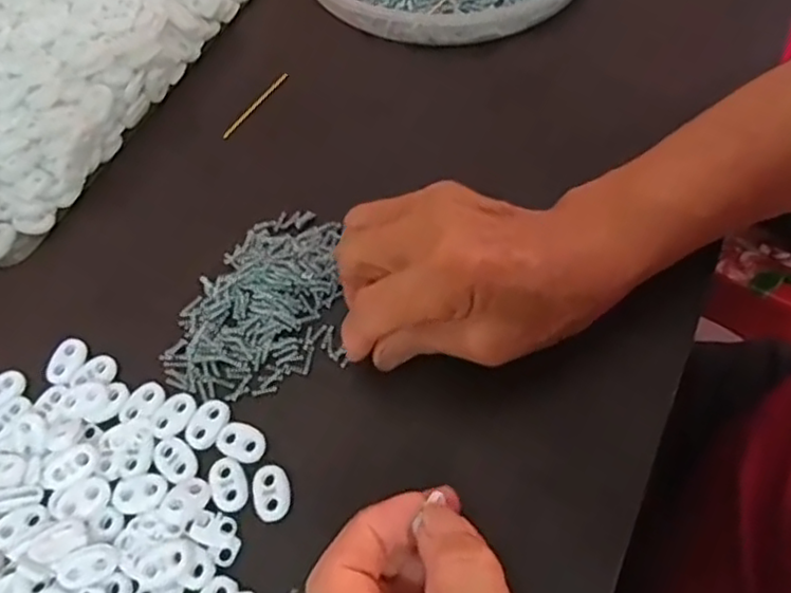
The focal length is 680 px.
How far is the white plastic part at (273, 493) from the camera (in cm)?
29.2
